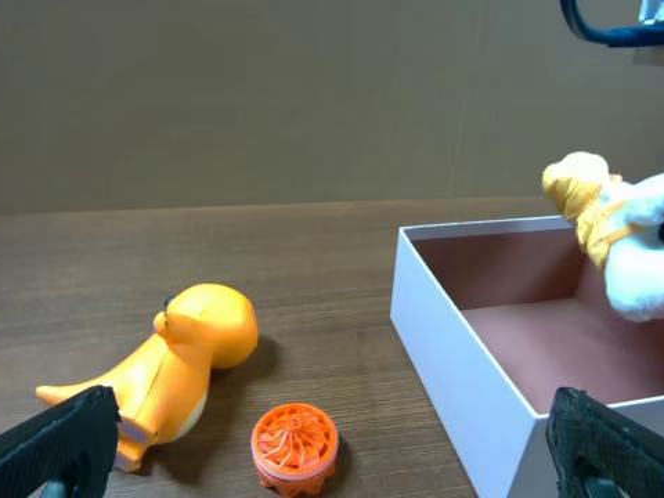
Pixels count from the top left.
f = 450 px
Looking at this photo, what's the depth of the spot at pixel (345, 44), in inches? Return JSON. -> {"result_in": 21.4}
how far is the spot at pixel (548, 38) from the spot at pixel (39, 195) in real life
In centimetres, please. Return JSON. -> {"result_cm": 69.0}
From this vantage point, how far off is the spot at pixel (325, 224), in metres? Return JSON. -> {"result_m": 0.572}
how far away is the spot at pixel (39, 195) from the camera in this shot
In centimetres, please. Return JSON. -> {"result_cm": 58.5}
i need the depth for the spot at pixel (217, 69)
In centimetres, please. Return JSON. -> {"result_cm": 53.8}
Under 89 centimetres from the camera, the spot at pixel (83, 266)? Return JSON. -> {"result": true}
